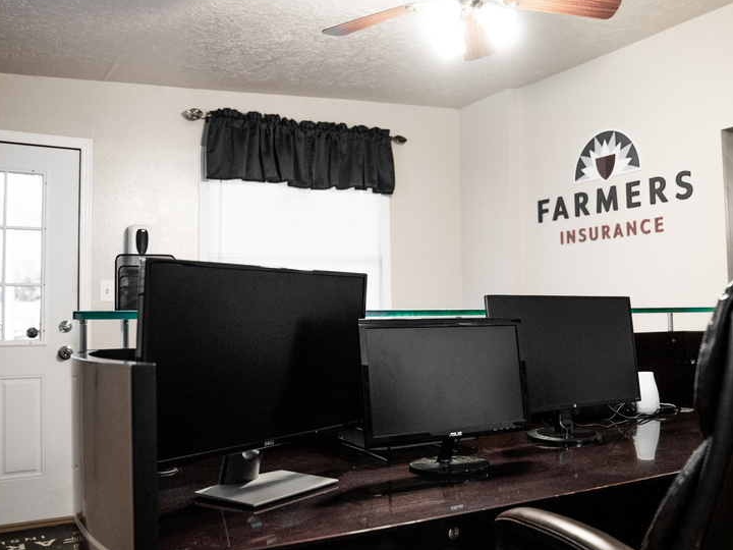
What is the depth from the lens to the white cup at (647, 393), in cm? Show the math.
Edges: (648, 371), (647, 415)
Real size parallel to the image plane ≈ 15.8 cm
Size in the image = √((648 - 647)² + (415 - 371)²) = 44 px
Focal length ≈ 660 px
Distance from the camera = focal length × real size / size in the image = 660 × 15.8 / 44 = 237.0 cm
